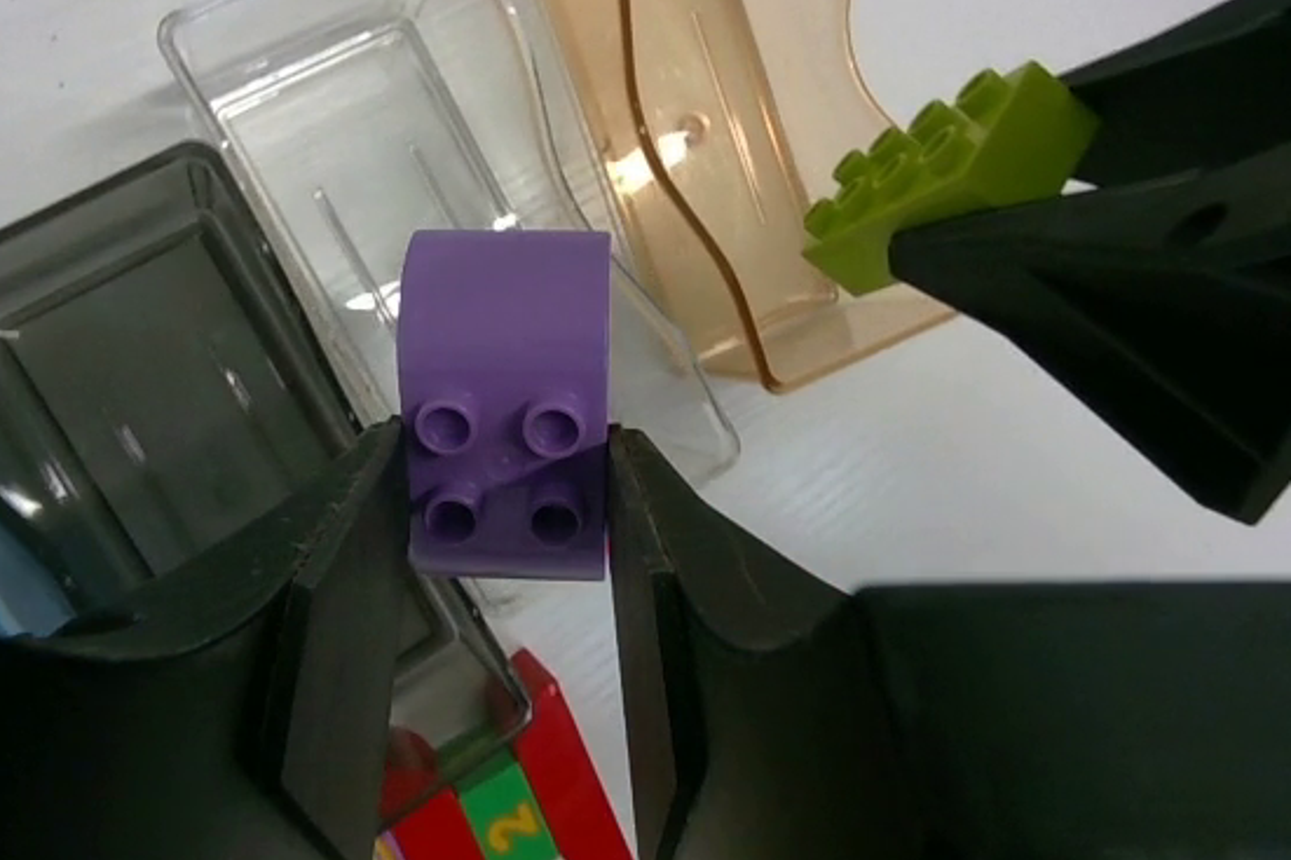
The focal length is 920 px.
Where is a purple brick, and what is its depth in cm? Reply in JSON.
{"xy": [507, 401], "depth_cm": 13.5}
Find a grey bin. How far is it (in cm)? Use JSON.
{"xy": [73, 380], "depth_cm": 25.1}
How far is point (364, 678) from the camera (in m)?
0.11
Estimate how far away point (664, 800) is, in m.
0.08
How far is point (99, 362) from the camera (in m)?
0.25
